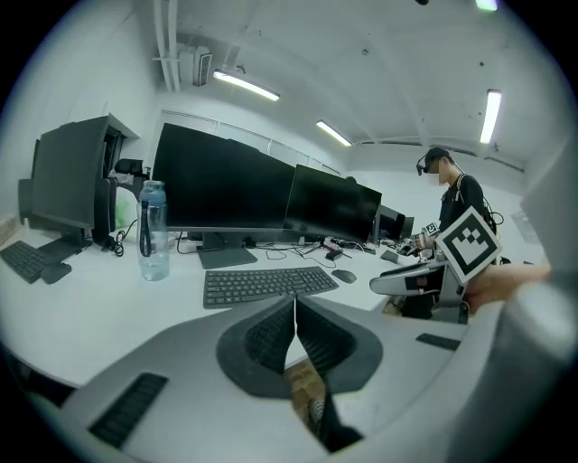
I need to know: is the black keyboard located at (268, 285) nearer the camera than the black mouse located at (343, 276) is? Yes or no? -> Yes.
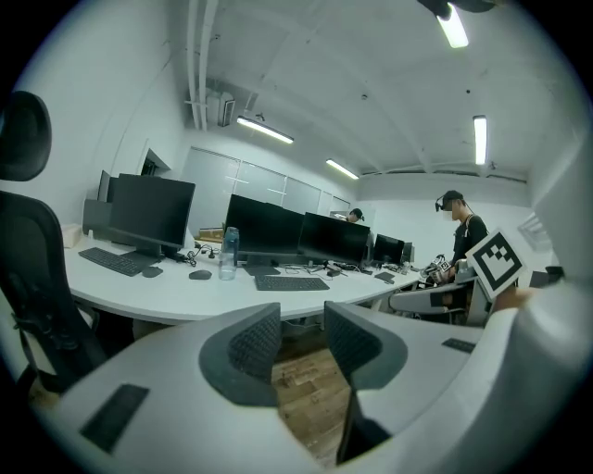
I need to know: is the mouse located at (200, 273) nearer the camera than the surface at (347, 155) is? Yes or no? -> Yes.
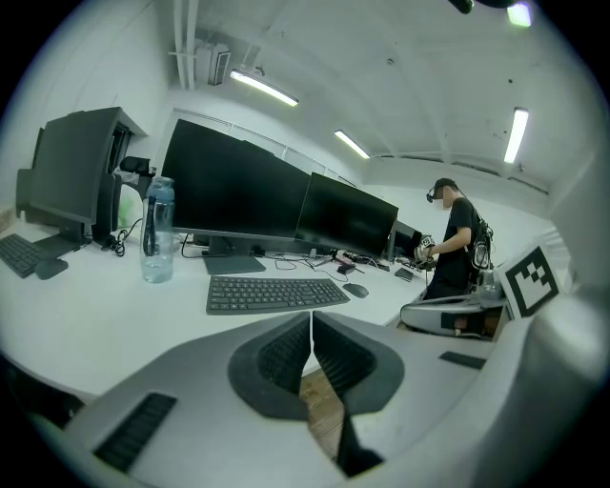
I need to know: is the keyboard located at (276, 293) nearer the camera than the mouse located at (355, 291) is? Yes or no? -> Yes.
